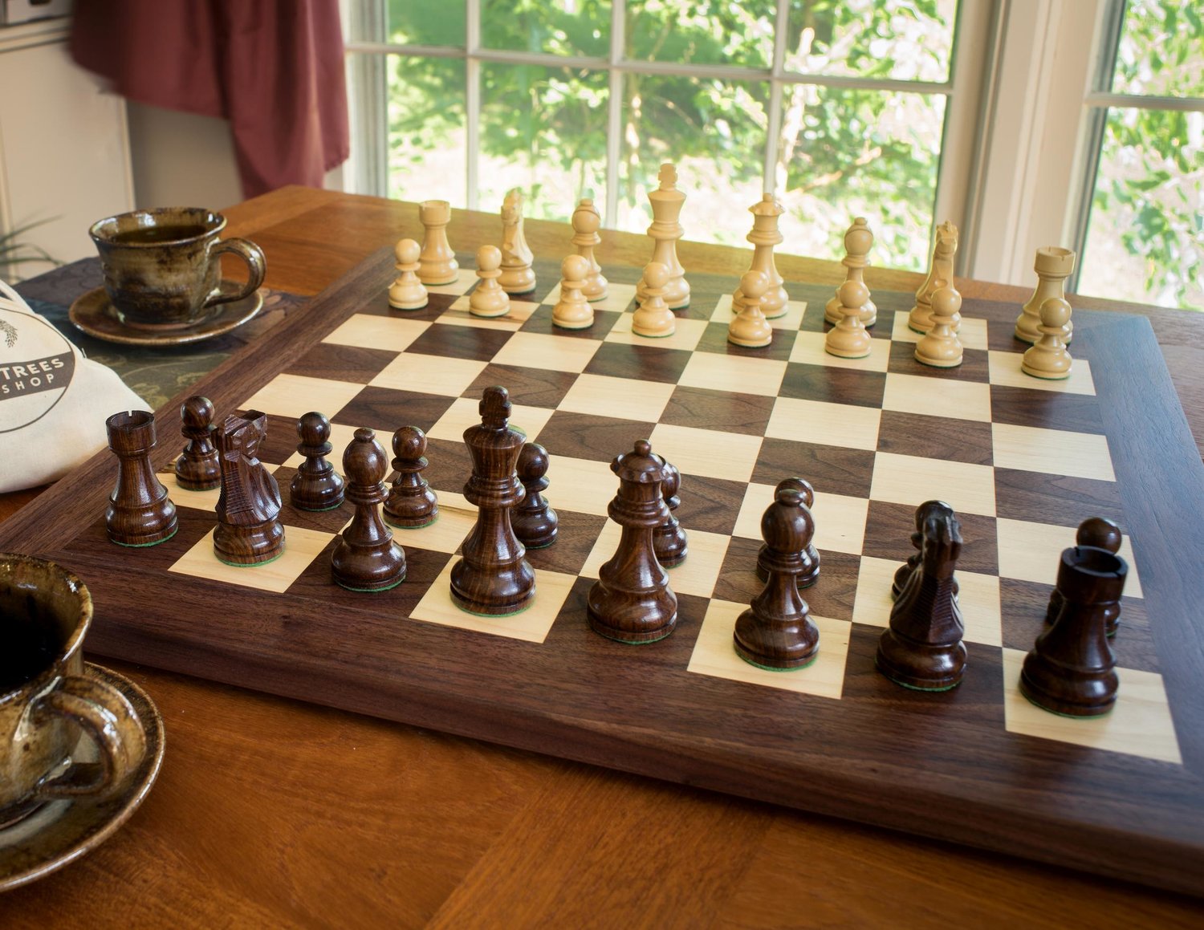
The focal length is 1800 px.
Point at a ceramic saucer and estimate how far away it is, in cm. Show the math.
Pixel: (118, 332)
Endpoints: (72, 322), (260, 308)
Size in pixels = sqrt((260 - 72)^2 + (322 - 308)^2) = 189 px
Physical size: about 12.4 cm
Distance from the camera = focal length * physical size / size in pixels = 1800 * 12.4 / 189 = 118.1 cm
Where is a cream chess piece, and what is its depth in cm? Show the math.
Pixel: (765, 257)
Endpoints: (766, 194), (766, 317)
Size in pixels = 317 - 194 = 123 px
Physical size: about 8.3 cm
Distance from the camera = focal length * physical size / size in pixels = 1800 * 8.3 / 123 = 121.5 cm
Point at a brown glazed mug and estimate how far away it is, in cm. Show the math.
Pixel: (170, 265)
Endpoints: (100, 262), (264, 270)
Size in pixels = sqrt((264 - 100)^2 + (270 - 262)^2) = 164 px
Physical size: about 10.6 cm
Distance from the camera = focal length * physical size / size in pixels = 1800 * 10.6 / 164 = 116.3 cm
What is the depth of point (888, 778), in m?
0.774
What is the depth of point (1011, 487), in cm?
98.9
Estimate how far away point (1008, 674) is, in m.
0.832
